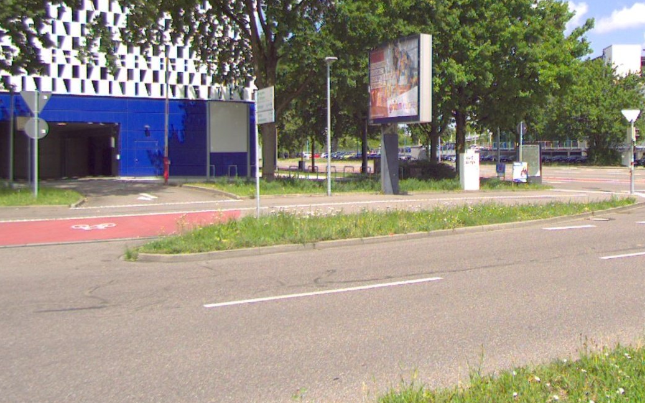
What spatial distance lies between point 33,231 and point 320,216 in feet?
18.9

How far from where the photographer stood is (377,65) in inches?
882

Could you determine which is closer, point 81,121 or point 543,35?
point 543,35

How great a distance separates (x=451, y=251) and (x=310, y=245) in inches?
99.6

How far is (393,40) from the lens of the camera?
69.9 feet

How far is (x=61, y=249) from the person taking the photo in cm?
1104

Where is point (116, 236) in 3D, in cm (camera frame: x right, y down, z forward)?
(-404, 63, 1280)

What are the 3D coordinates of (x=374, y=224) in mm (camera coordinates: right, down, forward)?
(1043, 445, 12185)

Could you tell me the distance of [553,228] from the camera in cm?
1210

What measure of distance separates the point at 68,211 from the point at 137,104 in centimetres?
2245

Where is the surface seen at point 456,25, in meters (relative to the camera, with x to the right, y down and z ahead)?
(6.76, -8.55, 29.94)

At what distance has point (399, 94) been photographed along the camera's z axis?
20987 mm

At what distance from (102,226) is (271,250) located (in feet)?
16.8

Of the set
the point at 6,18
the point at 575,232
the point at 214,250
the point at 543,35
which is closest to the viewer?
the point at 214,250

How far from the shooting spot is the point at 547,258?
8.59 metres

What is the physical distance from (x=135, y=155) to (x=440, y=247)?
30.4 m

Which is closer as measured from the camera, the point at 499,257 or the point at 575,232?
the point at 499,257

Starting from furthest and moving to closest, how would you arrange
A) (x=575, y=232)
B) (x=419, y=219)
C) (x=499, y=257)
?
(x=419, y=219) > (x=575, y=232) > (x=499, y=257)

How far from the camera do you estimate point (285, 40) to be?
81.5ft

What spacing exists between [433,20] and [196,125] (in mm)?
17616

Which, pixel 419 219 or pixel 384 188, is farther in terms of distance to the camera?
pixel 384 188

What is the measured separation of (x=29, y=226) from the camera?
1368 cm

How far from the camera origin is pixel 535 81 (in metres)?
29.9
